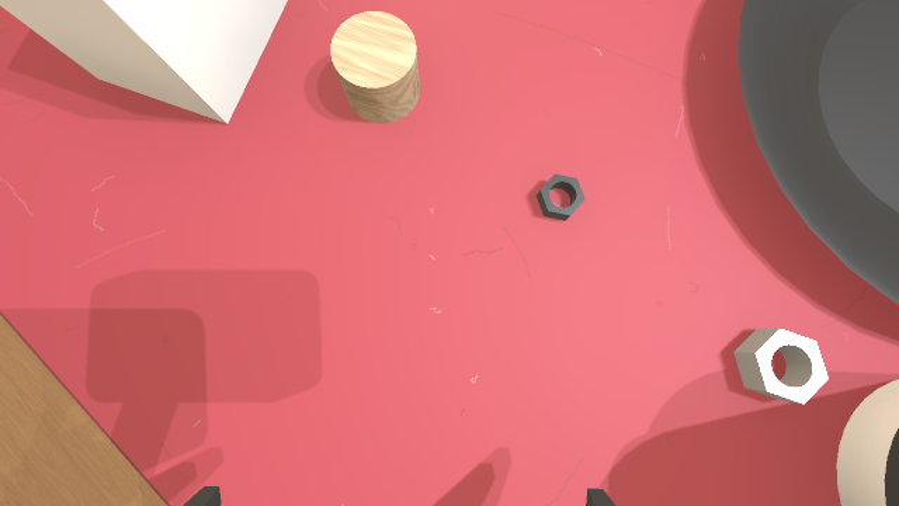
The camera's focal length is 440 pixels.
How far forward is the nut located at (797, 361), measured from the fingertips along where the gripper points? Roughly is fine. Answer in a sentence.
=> Along where the gripper points, the separation between its tips and the nut located at (797, 361) is 4cm.
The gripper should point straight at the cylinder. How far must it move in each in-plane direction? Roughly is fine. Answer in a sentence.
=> Centering the claw on the cylinder means moving it 1cm to the left and 10cm up.
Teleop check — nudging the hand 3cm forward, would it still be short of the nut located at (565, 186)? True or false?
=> True.
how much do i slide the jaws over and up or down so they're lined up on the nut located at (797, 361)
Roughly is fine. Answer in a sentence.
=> To face the nut located at (797, 361) head-on, the hand should translate 12cm to the right and 1cm up.
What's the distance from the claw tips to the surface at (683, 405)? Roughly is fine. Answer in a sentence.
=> The surface at (683, 405) lies roughly 9cm from the fingertips.
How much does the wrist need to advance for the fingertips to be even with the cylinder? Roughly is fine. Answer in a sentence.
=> The remaining forward travel before the fingers are even with the cylinder is 6cm.
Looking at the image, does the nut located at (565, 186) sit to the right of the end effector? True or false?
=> True.
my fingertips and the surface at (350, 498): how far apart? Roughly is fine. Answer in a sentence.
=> The separation between the fingertips and the surface at (350, 498) measures 4cm.
